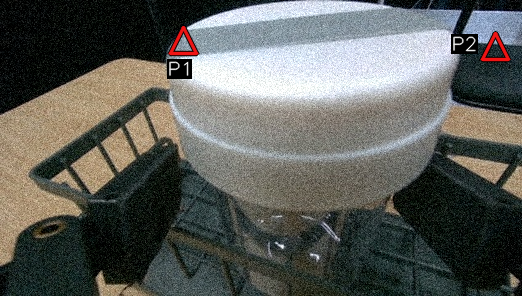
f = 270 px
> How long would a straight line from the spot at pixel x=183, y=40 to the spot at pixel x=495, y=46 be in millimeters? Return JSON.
{"value_mm": 1156}
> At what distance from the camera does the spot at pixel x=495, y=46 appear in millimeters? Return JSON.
{"value_mm": 867}
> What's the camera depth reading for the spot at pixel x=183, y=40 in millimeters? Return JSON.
{"value_mm": 76}
